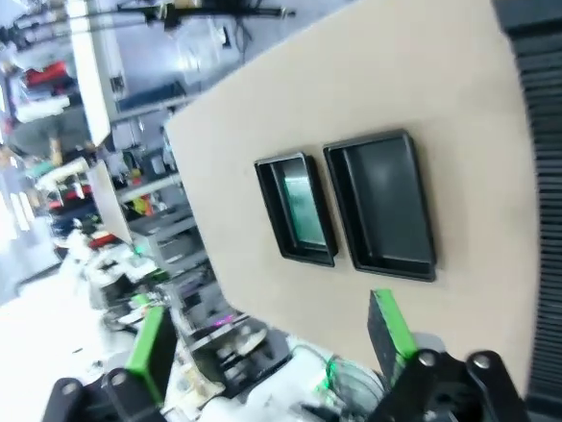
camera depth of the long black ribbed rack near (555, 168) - 244 mm.
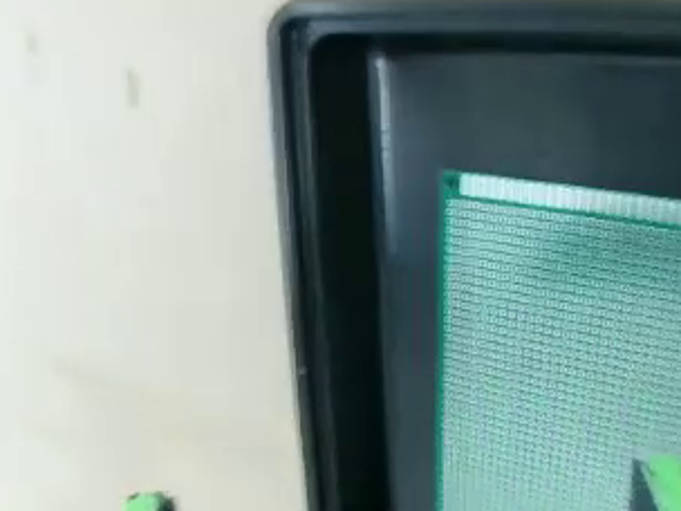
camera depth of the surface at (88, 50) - 268 mm.
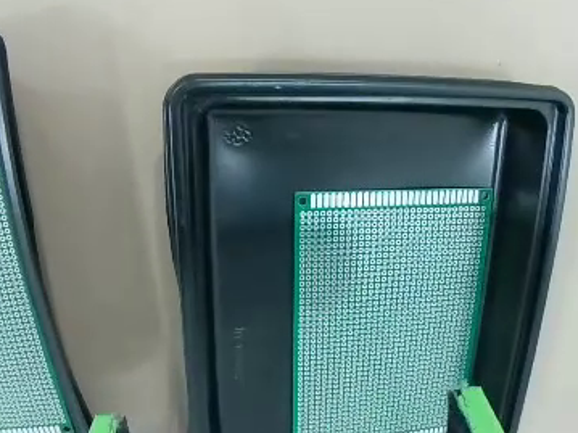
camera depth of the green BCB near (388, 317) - 231 mm.
